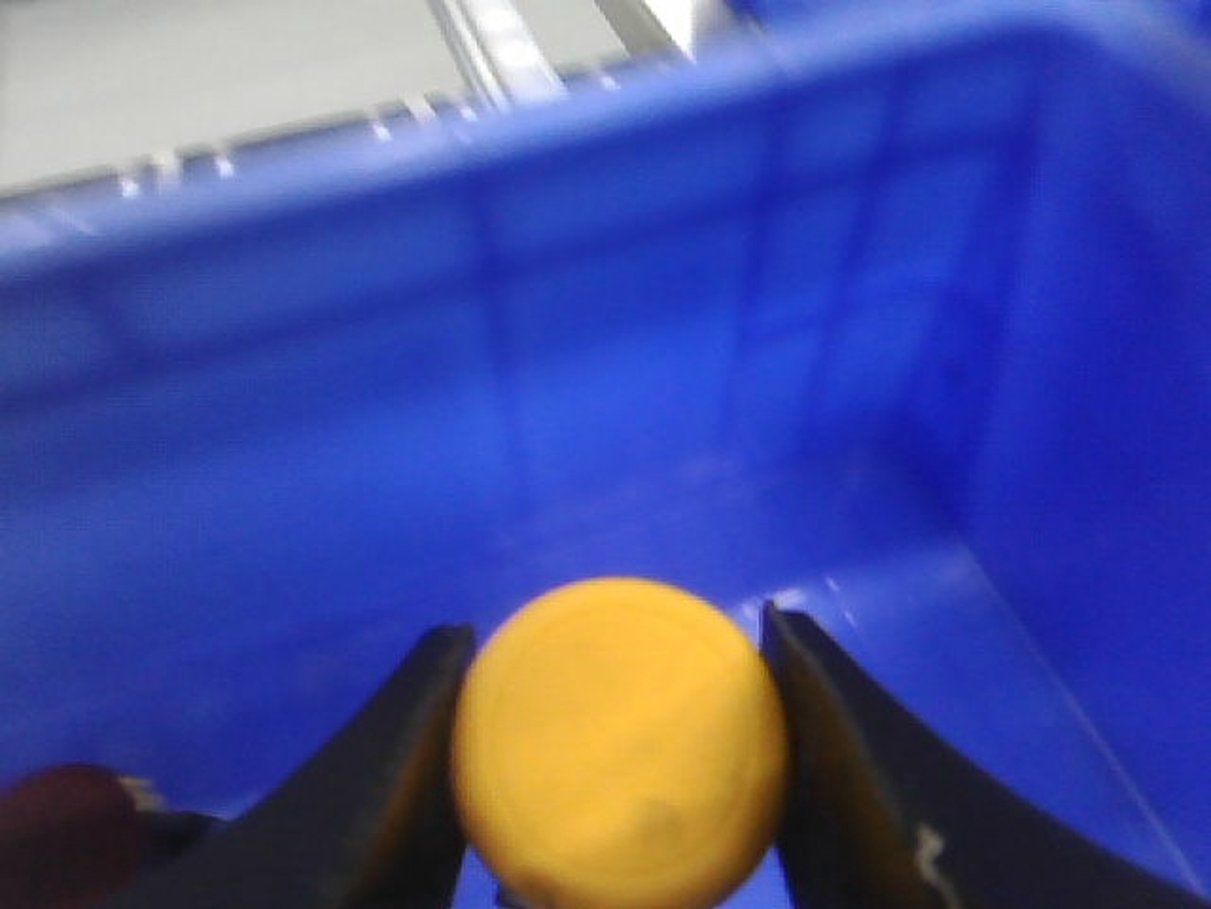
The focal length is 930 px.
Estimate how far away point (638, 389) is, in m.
0.254
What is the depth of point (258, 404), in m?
0.206
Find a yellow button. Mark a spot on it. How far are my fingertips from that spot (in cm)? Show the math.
Where the fingertips would meet: at (623, 688), depth ~ 11.7 cm
Yellow button: at (619, 730), depth ~ 10.3 cm
Forward = object depth - fingertip depth = 10.3 - 11.7 = -1.4 cm
Right of the fingertips ~ -0.1 cm
Down from the fingertips ~ 0.1 cm
Straight-line distance = sqrt(forward**2 + right**2 + down**2) = sqrt((-1.4)**2 + (-0.1)**2 + 0.1**2) = 1.4 cm
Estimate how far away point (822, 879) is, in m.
0.092
